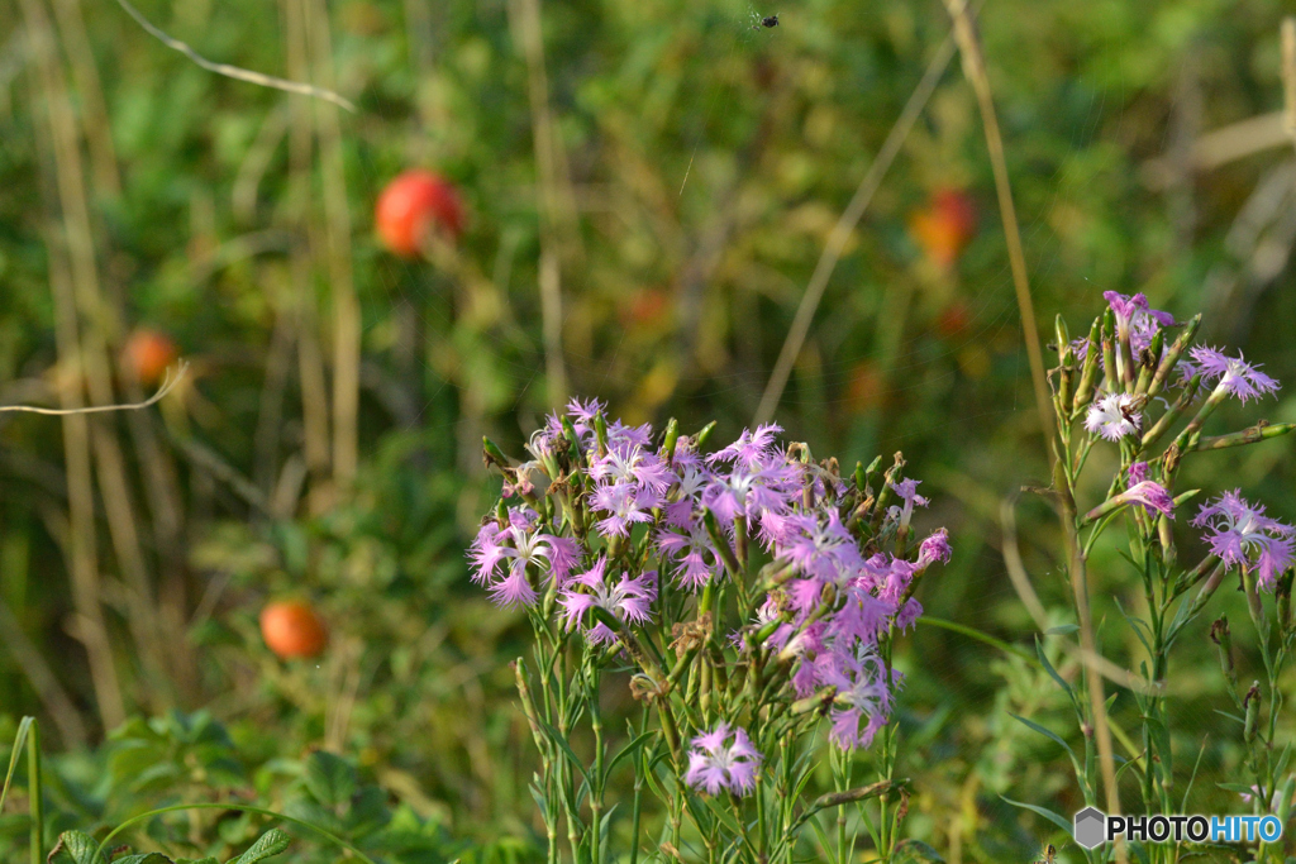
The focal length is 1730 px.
### how wide would u say the flower cluster at pixel x=700, y=552 is
Options: 6 cm | 21 cm | 14 cm | 9 cm
14 cm

### how wide would u say the pink fringed flower at pixel x=606, y=598 is
Options: 1 cm | 3 cm | 2 cm | 5 cm
3 cm

### Report the depth value at the flower cluster at pixel x=700, y=552.
Options: 31 cm | 9 cm | 57 cm | 17 cm
57 cm

### How long does the seed pod at pixel x=1089, y=367 measure from end to end?
Options: 5 cm | 3 cm
3 cm

### How far away from the viewer does the purple dianthus flower at pixel x=1233, y=373 sit?
Options: 59 cm | 31 cm | 17 cm | 9 cm
59 cm

